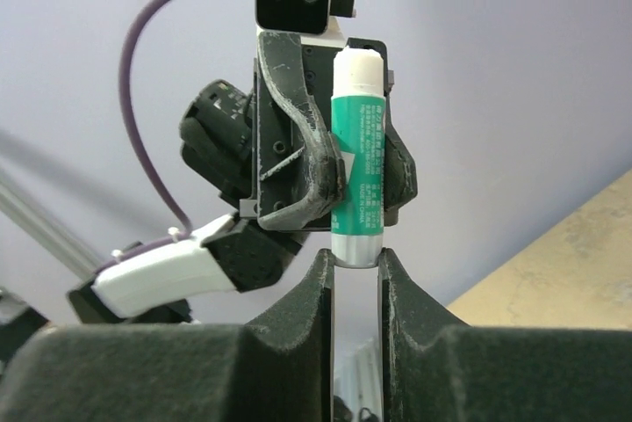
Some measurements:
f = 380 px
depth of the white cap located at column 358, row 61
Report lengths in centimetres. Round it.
13 cm or so.
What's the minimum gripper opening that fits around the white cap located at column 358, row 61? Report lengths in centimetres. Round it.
It's about 2 cm across.
